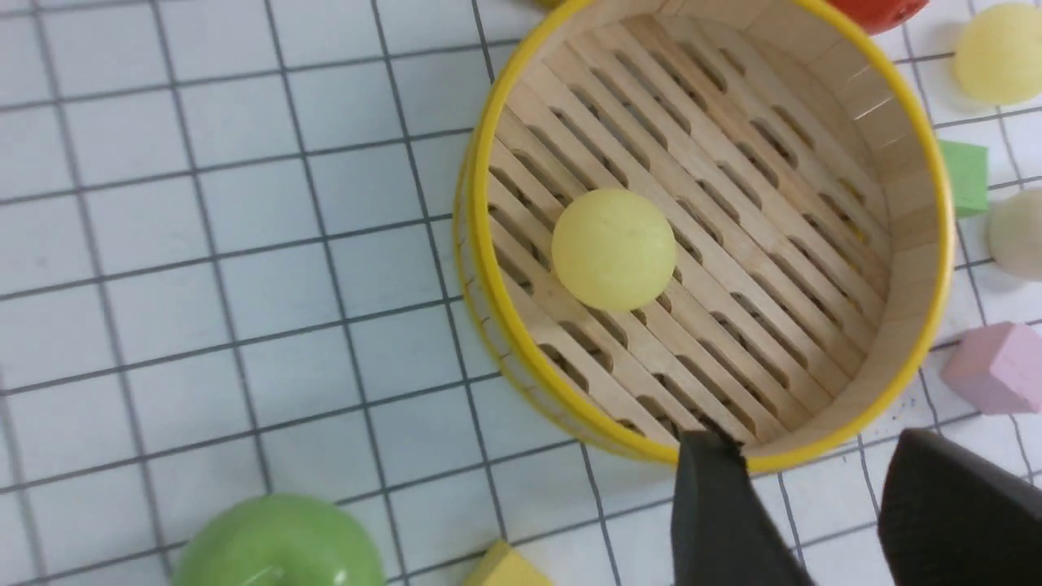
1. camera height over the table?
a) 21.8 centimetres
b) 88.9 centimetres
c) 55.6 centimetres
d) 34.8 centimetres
d) 34.8 centimetres
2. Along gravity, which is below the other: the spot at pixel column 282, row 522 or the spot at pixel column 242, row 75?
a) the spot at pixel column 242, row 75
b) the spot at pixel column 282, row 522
a) the spot at pixel column 242, row 75
